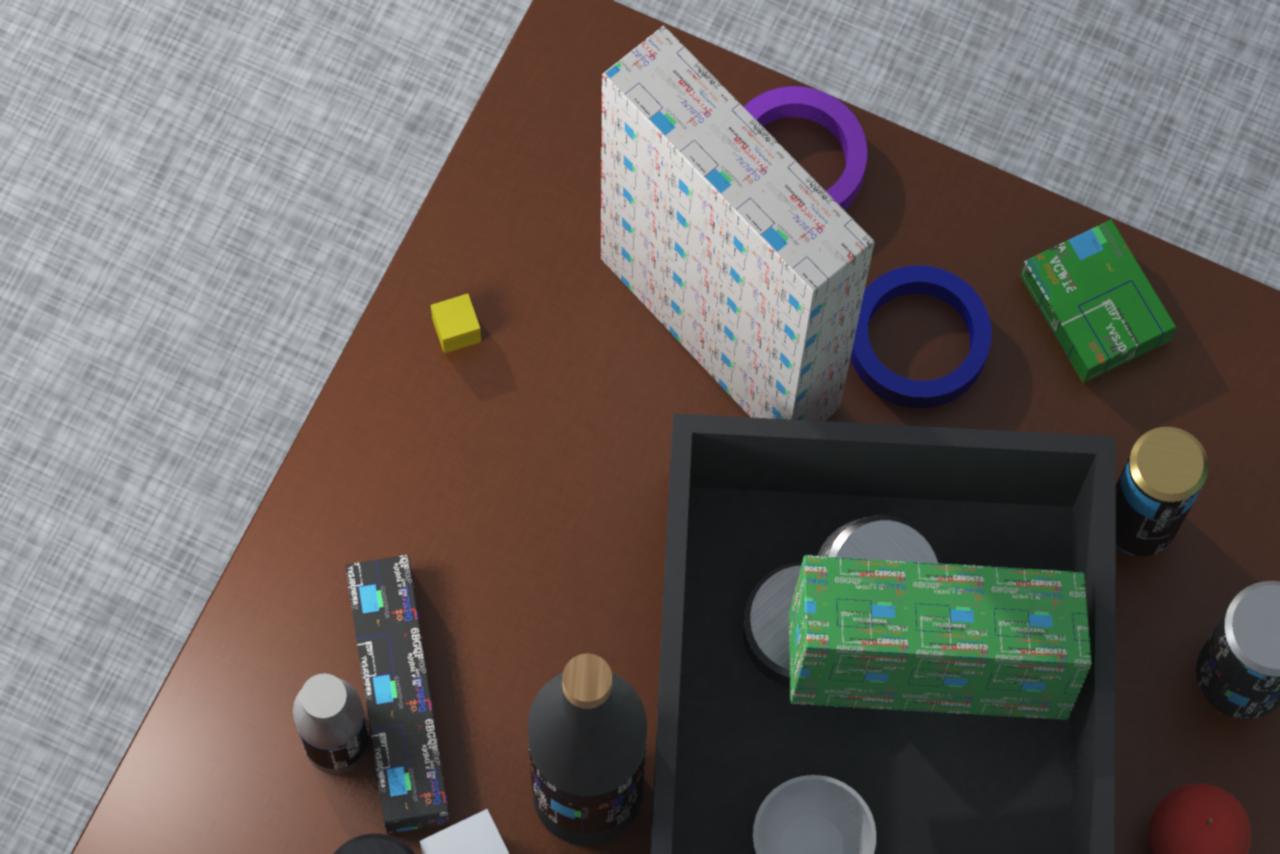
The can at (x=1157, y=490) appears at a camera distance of 2.26 m.
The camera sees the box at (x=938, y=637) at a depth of 2.20 m.
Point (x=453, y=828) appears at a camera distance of 2.25 m.
